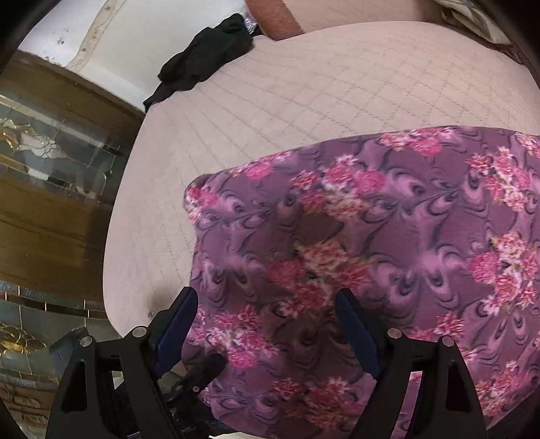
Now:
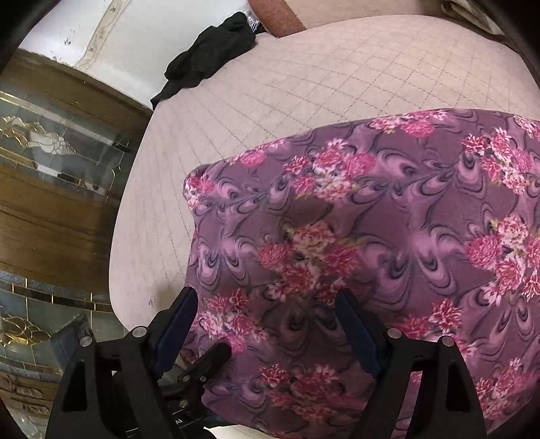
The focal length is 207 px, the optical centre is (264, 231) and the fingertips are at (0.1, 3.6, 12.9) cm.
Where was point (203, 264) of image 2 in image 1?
[208, 280]
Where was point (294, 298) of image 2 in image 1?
[306, 315]
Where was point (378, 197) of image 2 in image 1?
[388, 216]
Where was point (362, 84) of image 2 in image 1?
[366, 94]
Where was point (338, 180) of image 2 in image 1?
[349, 198]
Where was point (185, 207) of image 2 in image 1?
[184, 218]
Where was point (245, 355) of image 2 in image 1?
[255, 370]
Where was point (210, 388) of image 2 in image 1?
[220, 402]
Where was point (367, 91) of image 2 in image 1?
[371, 102]
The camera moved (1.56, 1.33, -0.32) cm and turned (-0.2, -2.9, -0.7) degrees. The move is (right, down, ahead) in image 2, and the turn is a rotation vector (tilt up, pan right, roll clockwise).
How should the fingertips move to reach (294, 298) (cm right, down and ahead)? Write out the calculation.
Same point in image 1: (306, 315)
Lens distortion: too large to triangulate
Estimated depth ~ 14.5 cm
Right of the camera ~ 2.2 cm
Down from the camera ~ 4.9 cm
From the fingertips = (right, down, depth) - fingertips = (2.2, 4.9, 14.5) - (0.1, 3.6, 12.9) = (2.1, 1.3, 1.6) cm
Would the fingertips close on that exact spot? maybe
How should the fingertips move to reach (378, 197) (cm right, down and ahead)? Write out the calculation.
Same point in image 1: (388, 216)
Lens distortion: too large to triangulate
Estimated depth ~ 12.4 cm
Right of the camera ~ 7.7 cm
Down from the camera ~ -2.3 cm
From the fingertips = (right, down, depth) - fingertips = (7.7, -2.3, 12.4) - (0.1, 3.6, 12.9) = (7.6, -5.9, -0.5) cm
Would the fingertips close on that exact spot? no
